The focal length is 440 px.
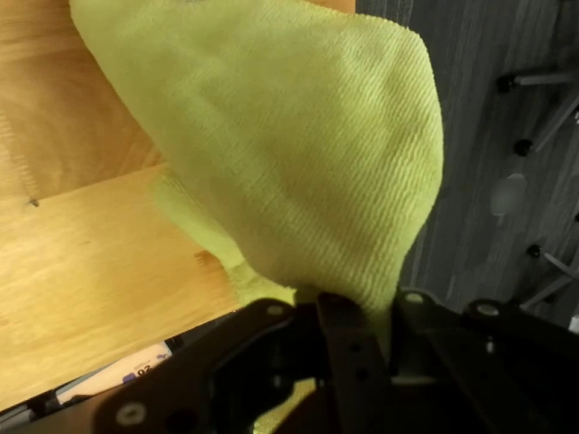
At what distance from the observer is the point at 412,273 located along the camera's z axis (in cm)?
201.2

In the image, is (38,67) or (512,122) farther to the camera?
(512,122)

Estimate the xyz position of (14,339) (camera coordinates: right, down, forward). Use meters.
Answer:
(-0.182, 0.081, 0.284)

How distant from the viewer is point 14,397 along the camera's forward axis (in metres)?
0.304

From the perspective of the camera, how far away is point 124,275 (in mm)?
305

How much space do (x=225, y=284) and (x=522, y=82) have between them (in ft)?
5.727

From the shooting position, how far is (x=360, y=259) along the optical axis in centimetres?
13.1

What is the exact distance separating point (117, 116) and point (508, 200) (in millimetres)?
2169

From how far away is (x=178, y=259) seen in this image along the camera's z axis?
321 millimetres

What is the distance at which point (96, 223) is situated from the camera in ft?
0.911

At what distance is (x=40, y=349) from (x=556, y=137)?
2296 mm

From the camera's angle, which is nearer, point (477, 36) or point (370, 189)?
point (370, 189)

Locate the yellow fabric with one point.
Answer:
(274, 138)

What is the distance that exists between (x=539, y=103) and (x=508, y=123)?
0.588 ft

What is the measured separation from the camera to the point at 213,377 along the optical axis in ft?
0.305

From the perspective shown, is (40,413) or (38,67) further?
(40,413)

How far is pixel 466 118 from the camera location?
1719mm

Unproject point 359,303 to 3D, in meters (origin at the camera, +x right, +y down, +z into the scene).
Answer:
(0.020, 0.025, 0.128)
